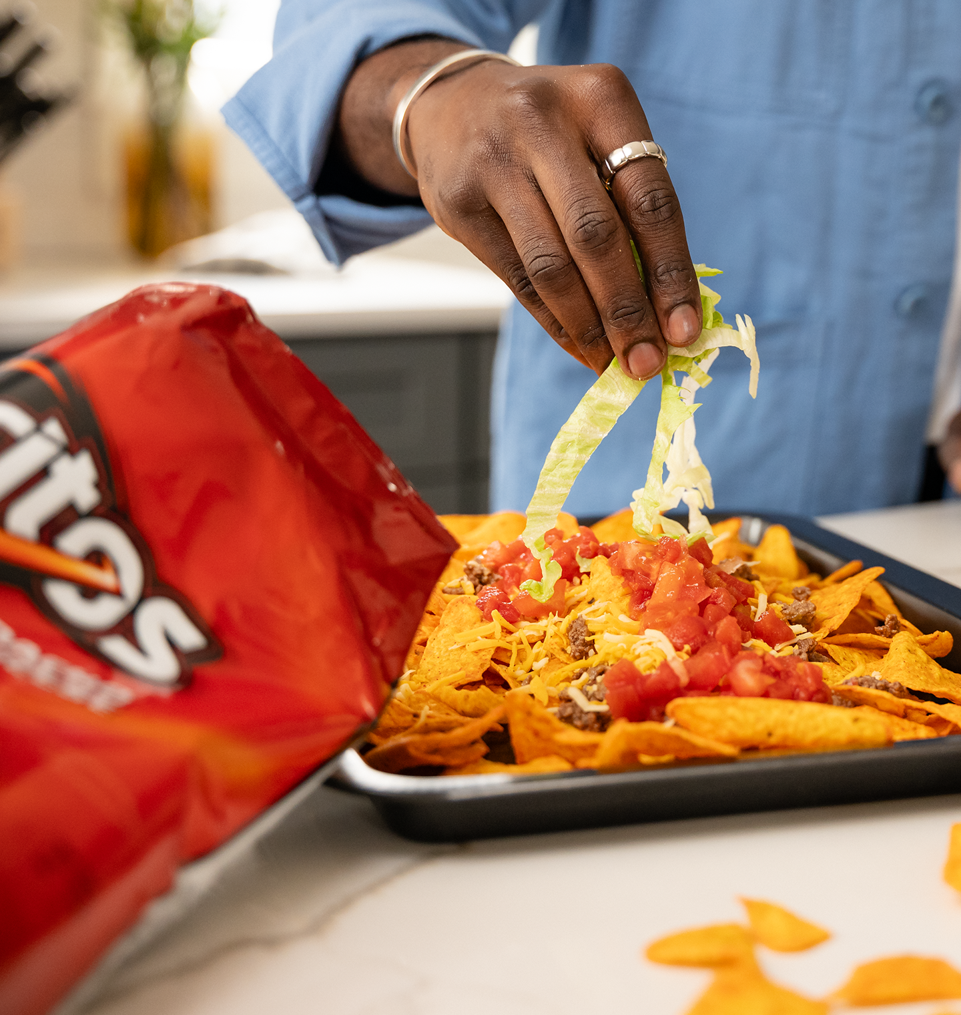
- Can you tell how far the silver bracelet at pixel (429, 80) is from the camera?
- 24.4 inches
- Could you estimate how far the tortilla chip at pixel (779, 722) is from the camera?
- 19.2 inches
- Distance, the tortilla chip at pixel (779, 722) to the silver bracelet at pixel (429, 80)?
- 11.1 inches
